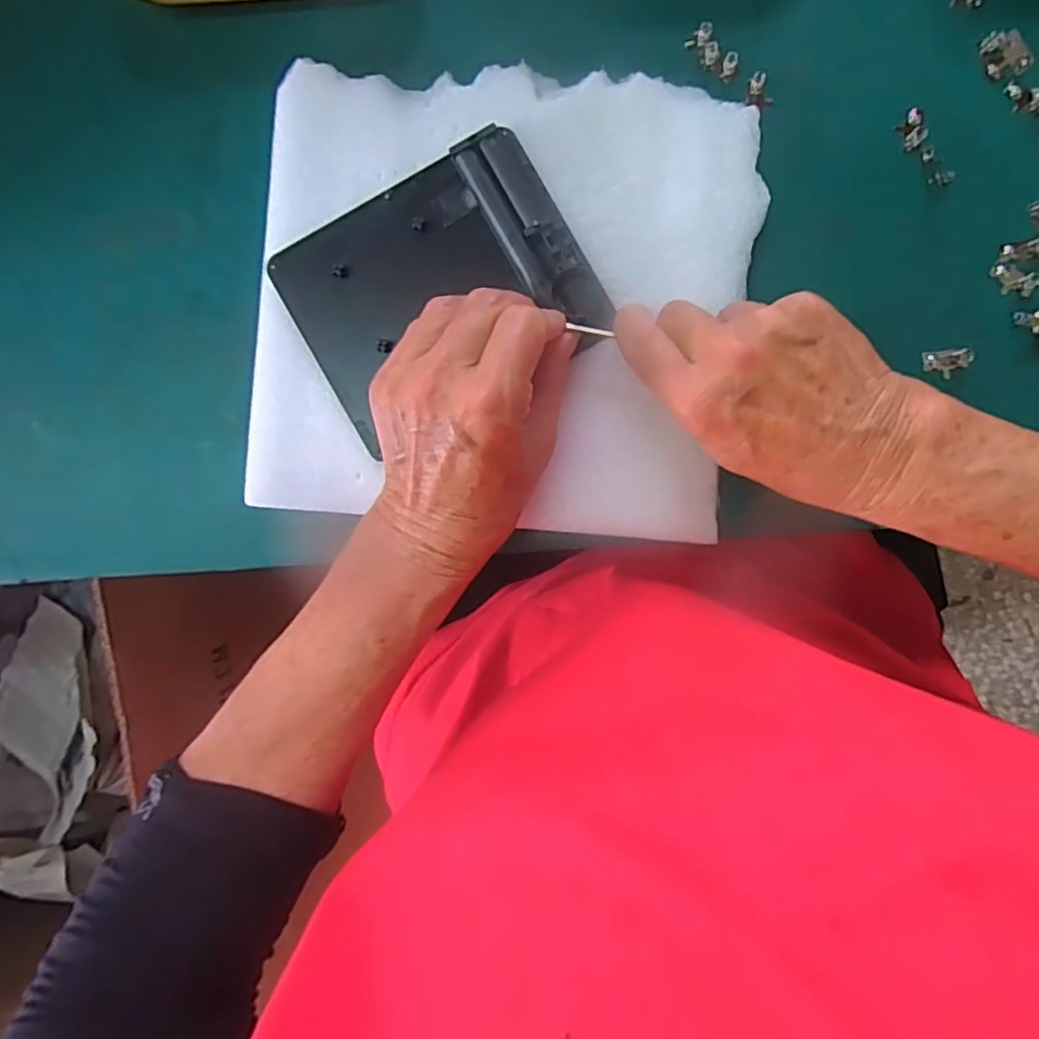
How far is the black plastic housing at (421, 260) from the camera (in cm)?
30.8
